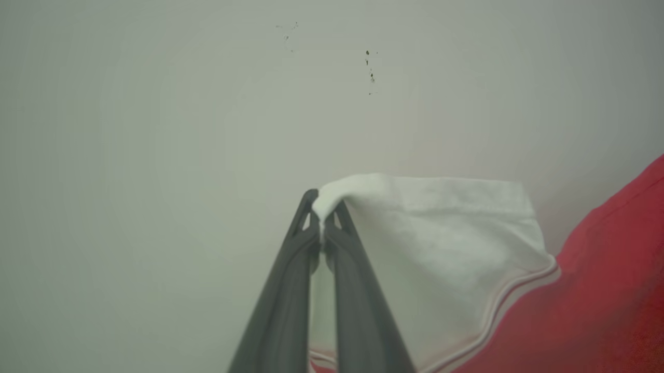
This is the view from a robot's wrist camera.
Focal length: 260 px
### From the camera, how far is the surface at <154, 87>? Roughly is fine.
0.30 meters.

